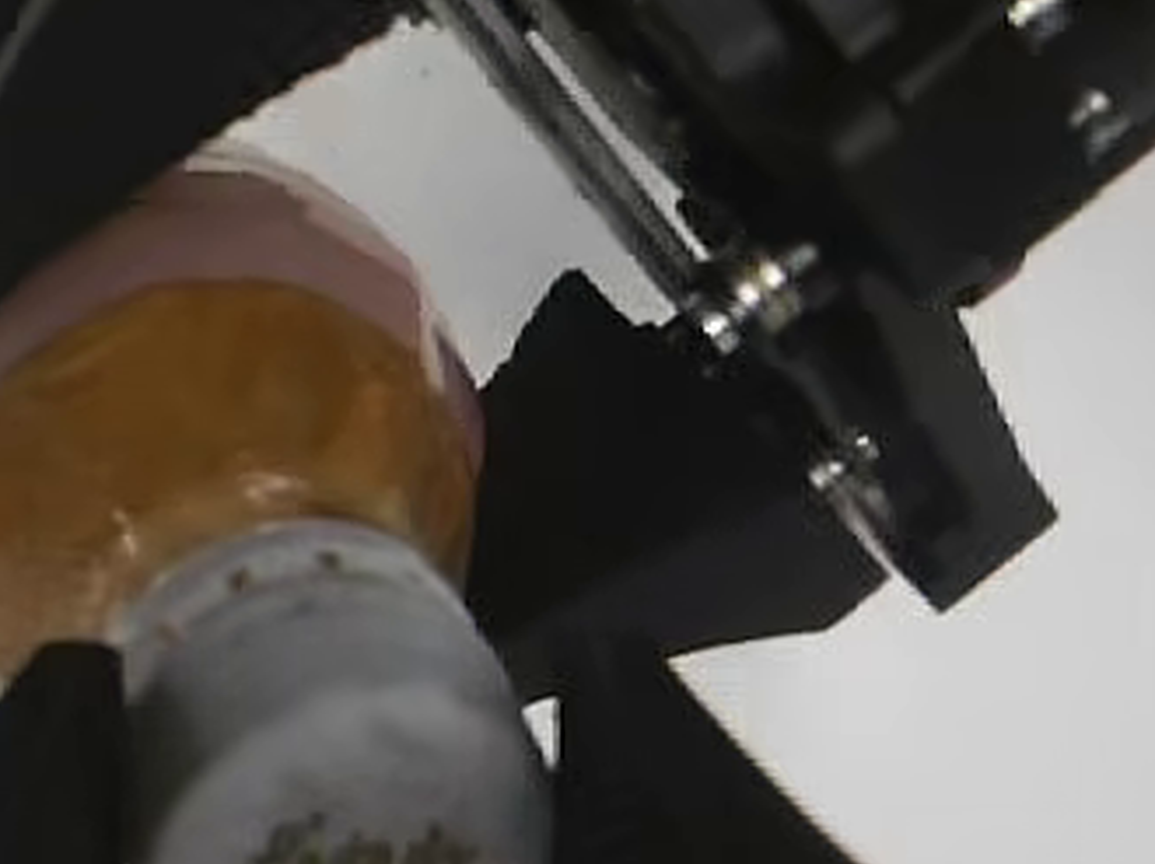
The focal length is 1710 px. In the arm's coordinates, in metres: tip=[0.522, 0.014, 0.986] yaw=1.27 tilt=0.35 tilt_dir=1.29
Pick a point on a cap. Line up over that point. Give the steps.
Cap: at (334, 774)
Where the gripper would land: (345, 775)
Error right in the image ~ -0.006 m
Error up in the image ~ 0.009 m
Image right, in the arm's axes = (cos(yaw), sin(yaw)) = (cos(1.27), sin(1.27)) = (0.296, 0.955)
Image up, in the arm's axes = (-sin(yaw), cos(yaw)) = (-0.955, 0.296)
Move = error right * image right + error up * image up = -0.006 * (0.296, 0.955) + 0.009 * (-0.955, 0.296) = (-0.010, -0.003) m
Goal = tip + move = (0.522, 0.014) + (-0.010, -0.003) = (0.512, 0.011) m
Distance to move = sqrt((-0.010)**2 + (-0.003)**2) = 0.010 m
Lined up before the move (within 0.02 m)? 0.010 < 0.02, so yes
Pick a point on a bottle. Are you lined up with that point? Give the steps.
Bottle: at (194, 452)
Where the gripper would land: (345, 775)
Error right in the image ~ -0.003 m
Error up in the image ~ 0.012 m
Image right, in the arm's axes = (cos(yaw), sin(yaw)) = (cos(1.27), sin(1.27)) = (0.296, 0.955)
Image up, in the arm's axes = (-sin(yaw), cos(yaw)) = (-0.955, 0.296)
Move = error right * image right + error up * image up = -0.003 * (0.296, 0.955) + 0.012 * (-0.955, 0.296) = (-0.012, 0.001) m
Goal = tip + move = (0.522, 0.014) + (-0.012, 0.001) = (0.510, 0.015) m
Distance to move = sqrt((-0.012)**2 + 0.001**2) = 0.012 m
Lined up (within 0.02 m)? 0.012 < 0.02, so yes
